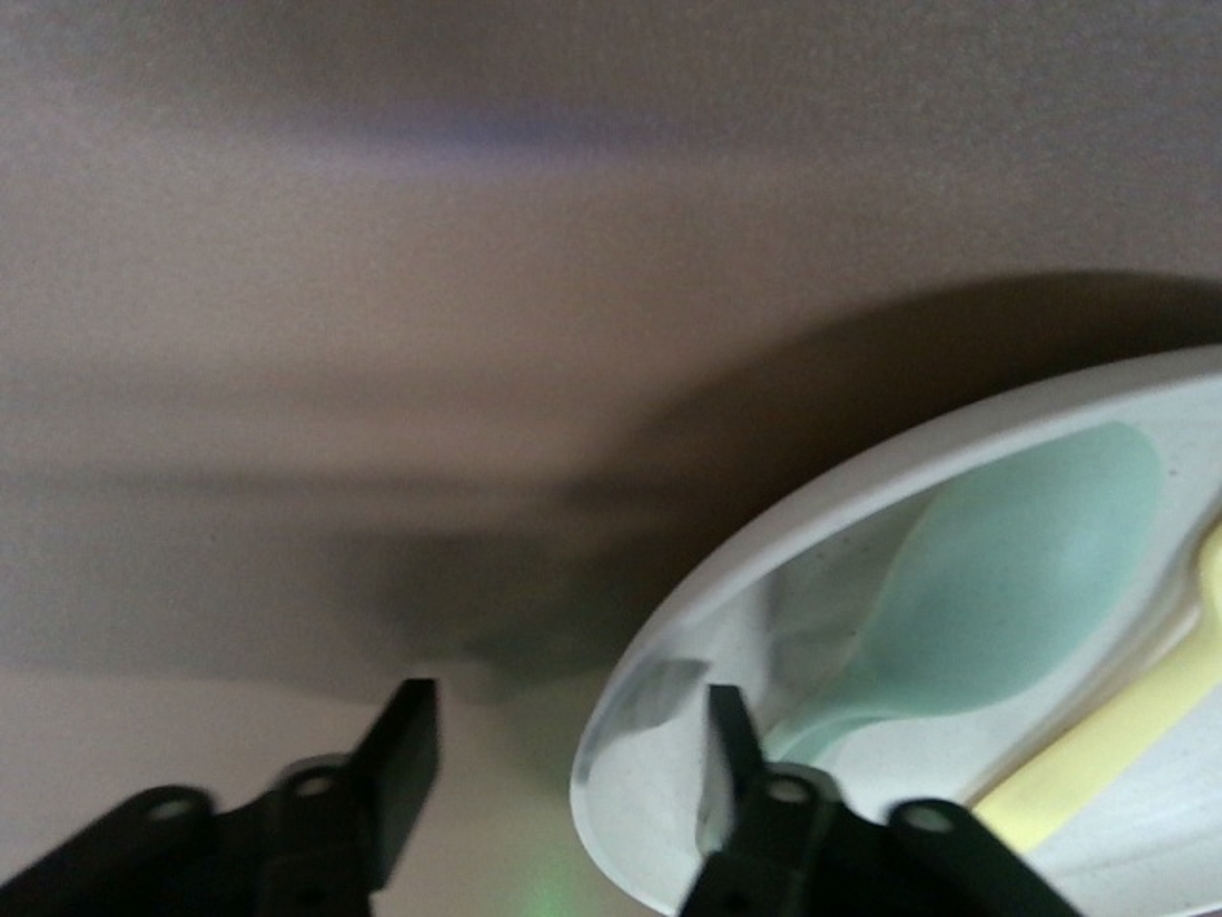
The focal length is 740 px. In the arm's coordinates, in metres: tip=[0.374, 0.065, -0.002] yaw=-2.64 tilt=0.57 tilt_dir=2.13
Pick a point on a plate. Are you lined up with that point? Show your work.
Plate: at (659, 784)
Where the gripper would land: (570, 746)
Gap right in the picture ≈ 0.020 m
Gap up in the picture ≈ -0.013 m
Picture right, in the arm's axes = (cos(yaw), sin(yaw)) = (cos(-2.64), sin(-2.64)) = (-0.877, -0.481)
Picture up, in the arm's axes = (-sin(yaw), cos(yaw)) = (0.481, -0.877)
Move = gap right × picture right + gap up × picture up = 0.020 × (-0.877, -0.481) + (-0.013) × (0.481, -0.877) = (-0.024, 0.002) m
New position = tip + move = (0.374, 0.065) + (-0.024, 0.002) = (0.350, 0.067) m
Length of the move = √((-0.024)² + 0.002²) = 0.024 m
Lined up (within 0.02 m)? 0.024 ≥ 0.02, so no
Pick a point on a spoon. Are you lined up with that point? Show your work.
Spoon: at (1012, 572)
Where the gripper would land: (570, 746)
Gap right in the picture ≈ 0.071 m
Gap up in the picture ≈ 0.068 m
Picture right, in the arm's axes = (cos(yaw), sin(yaw)) = (cos(-2.64), sin(-2.64)) = (-0.877, -0.481)
Picture up, in the arm's axes = (-sin(yaw), cos(yaw)) = (0.481, -0.877)
Move = gap right × picture right + gap up × picture up = 0.071 × (-0.877, -0.481) + 0.068 × (0.481, -0.877) = (-0.030, -0.094) m
New position = tip + move = (0.374, 0.065) + (-0.030, -0.094) = (0.344, -0.029) m
Length of the move = √((-0.030)² + (-0.094)²) = 0.099 m
Lined up (within 0.02 m)? 0.099 ≥ 0.02, so no
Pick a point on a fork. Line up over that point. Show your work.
Fork: at (1129, 719)
Where the gripper would land: (570, 746)
Gap right in the picture ≈ 0.124 m
Gap up in the picture ≈ 0.004 m
Picture right, in the arm's axes = (cos(yaw), sin(yaw)) = (cos(-2.64), sin(-2.64)) = (-0.877, -0.481)
Picture up, in the arm's axes = (-sin(yaw), cos(yaw)) = (0.481, -0.877)
Move = gap right × picture right + gap up × picture up = 0.124 × (-0.877, -0.481) + 0.004 × (0.481, -0.877) = (-0.107, -0.063) m
New position = tip + move = (0.374, 0.065) + (-0.107, -0.063) = (0.267, 0.002) m
Length of the move = √((-0.107)² + (-0.063)²) = 0.124 m
Already lined up (within 0.02 m)? 0.124 ≥ 0.02, so no
